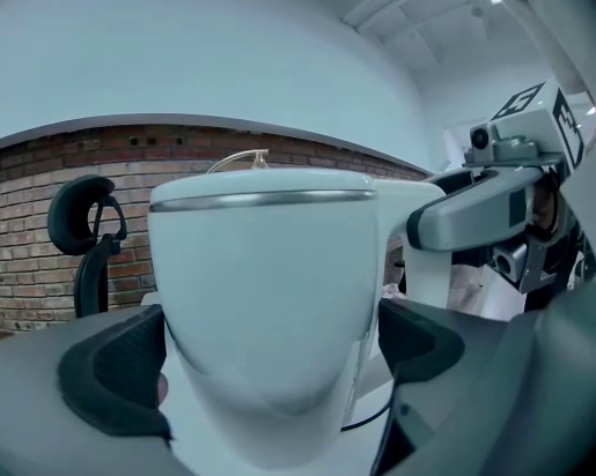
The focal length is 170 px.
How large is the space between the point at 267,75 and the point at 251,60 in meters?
0.109

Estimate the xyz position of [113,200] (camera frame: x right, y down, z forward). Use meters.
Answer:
(-0.478, -0.089, 0.305)

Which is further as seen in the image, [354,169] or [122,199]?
[354,169]

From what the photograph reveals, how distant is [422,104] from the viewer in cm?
195.7

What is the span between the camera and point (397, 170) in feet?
5.557

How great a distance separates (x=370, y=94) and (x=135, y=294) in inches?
77.33

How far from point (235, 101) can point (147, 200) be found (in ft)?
1.796

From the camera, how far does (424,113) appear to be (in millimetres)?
1945

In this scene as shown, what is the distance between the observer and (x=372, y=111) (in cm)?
111.2

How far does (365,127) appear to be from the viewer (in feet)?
3.500

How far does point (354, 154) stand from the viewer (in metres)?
1.230

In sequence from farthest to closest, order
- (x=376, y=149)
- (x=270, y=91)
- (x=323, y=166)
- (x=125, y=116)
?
(x=376, y=149) → (x=323, y=166) → (x=270, y=91) → (x=125, y=116)

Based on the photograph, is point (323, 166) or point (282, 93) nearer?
point (282, 93)

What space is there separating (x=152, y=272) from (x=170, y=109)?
2.113ft

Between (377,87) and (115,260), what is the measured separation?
2.139 metres

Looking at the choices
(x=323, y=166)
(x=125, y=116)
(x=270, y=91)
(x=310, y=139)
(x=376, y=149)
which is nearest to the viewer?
(x=125, y=116)

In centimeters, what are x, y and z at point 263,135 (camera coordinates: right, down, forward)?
(-16.9, -52.4, 78.9)

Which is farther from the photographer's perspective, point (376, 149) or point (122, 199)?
point (376, 149)

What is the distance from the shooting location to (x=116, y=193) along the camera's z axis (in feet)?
1.478

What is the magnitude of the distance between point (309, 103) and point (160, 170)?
2.632ft

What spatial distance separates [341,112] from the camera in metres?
0.917

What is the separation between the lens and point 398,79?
1.458m

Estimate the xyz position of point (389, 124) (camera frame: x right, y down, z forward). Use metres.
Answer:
(0.829, -0.971, 1.277)
